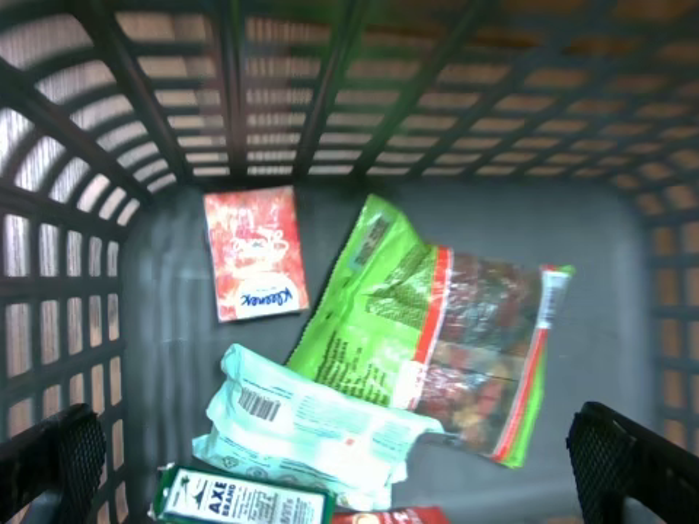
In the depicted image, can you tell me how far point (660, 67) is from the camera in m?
0.177

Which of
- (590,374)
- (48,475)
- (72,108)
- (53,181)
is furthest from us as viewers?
(590,374)

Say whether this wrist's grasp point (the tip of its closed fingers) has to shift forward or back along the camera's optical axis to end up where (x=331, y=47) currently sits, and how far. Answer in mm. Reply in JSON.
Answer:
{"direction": "forward", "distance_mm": 51}

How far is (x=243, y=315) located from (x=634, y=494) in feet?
0.707

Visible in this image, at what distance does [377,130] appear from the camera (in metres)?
0.221

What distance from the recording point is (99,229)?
0.759ft

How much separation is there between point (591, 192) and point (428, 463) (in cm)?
21.7

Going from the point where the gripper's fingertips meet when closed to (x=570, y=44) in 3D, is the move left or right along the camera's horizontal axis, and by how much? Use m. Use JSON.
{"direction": "right", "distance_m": 0.076}

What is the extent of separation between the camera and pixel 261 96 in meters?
0.177

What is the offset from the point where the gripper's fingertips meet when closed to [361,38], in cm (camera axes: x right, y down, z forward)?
(0.7, -10.2, 4.8)

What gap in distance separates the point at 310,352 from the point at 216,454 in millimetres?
79

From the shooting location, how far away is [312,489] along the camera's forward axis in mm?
265

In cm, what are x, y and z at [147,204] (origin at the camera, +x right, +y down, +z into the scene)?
(-11.8, -3.4, 27.4)

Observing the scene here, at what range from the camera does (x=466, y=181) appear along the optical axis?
1.033 ft

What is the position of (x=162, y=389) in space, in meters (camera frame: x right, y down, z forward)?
(-0.113, 0.077, 0.281)

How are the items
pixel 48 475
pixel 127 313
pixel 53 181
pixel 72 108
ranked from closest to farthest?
pixel 48 475 < pixel 72 108 < pixel 53 181 < pixel 127 313

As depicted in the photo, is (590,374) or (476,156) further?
(590,374)

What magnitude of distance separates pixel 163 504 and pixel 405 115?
0.226 meters

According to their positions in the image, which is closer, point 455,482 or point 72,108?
point 72,108

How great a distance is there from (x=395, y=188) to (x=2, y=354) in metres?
0.226

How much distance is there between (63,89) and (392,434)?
226 millimetres

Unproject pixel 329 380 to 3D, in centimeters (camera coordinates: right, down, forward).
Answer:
(-1.2, 7.3, 28.9)

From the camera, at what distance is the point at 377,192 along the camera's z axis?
304mm

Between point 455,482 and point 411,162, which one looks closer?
point 411,162

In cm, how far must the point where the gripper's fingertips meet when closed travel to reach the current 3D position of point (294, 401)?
16.5

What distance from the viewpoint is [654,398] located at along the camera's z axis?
1.084 feet

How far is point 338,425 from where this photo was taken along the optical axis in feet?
0.853
